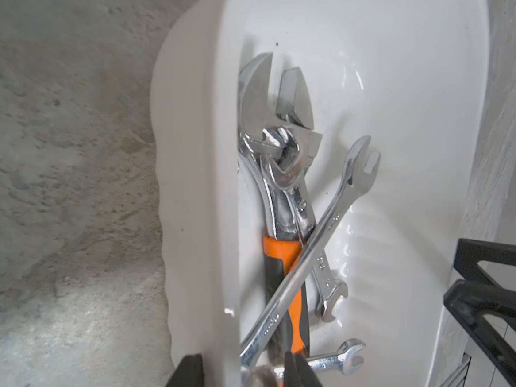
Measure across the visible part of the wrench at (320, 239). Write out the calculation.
Actual size ≈ 12.6 cm
Opposite edges: (248, 368), (368, 155)
Size in pixels = √((368 - 248)² + (368 - 155)²) = 244 px
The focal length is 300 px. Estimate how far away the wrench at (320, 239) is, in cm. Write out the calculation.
Distance = focal length · actual size / size in pixels = 300 · 12.6 / 244 = 15.5 cm
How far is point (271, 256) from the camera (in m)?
0.15
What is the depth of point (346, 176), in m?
0.17
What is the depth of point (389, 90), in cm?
16.2
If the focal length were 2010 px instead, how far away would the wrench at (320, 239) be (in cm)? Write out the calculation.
Distance = focal length · actual size / size in pixels = 2010 · 12.6 / 244 = 103.8 cm
